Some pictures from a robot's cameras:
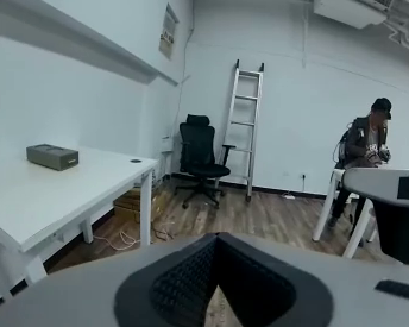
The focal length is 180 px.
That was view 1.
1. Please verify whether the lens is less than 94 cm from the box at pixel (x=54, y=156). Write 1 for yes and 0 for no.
1
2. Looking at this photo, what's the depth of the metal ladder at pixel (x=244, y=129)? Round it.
Approx. 258 cm
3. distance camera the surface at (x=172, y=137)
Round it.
Approx. 270 cm
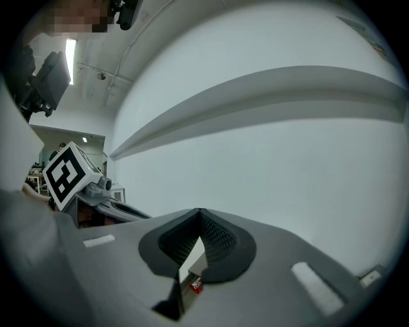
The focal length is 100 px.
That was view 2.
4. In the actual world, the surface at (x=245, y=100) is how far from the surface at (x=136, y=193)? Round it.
Approx. 154 cm
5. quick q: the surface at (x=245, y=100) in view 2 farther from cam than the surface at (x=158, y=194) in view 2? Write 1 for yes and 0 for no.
0
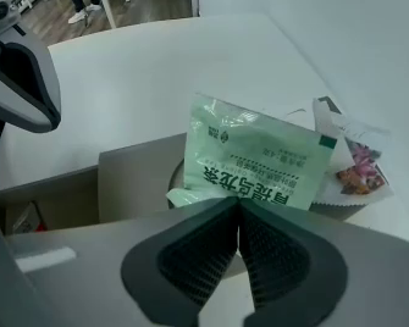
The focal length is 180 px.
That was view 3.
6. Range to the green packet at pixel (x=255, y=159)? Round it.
Approx. 12 cm
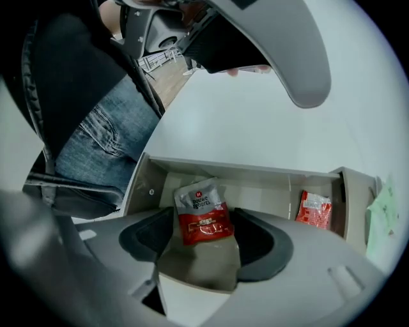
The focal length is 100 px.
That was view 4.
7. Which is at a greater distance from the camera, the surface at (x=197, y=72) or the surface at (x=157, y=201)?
The surface at (x=197, y=72)
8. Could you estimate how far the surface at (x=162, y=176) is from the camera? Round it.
Approx. 13 cm
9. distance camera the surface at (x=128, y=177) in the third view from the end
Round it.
Approx. 138 cm
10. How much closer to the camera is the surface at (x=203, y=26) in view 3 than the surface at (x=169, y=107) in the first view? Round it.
216 cm
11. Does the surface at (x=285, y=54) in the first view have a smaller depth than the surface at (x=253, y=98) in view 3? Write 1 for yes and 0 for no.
0
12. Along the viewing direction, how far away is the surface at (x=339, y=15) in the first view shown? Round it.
Approx. 173 cm
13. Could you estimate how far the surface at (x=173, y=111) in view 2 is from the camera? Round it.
Approx. 59 cm
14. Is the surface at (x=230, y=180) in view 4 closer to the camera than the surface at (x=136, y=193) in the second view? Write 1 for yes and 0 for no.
1
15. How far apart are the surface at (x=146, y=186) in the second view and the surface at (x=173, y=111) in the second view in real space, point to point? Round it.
Approx. 83 cm
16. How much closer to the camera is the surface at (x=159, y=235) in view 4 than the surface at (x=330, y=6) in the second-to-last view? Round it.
11 cm
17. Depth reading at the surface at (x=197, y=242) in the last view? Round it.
Approx. 10 cm
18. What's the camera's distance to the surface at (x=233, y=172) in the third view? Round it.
Approx. 12 cm
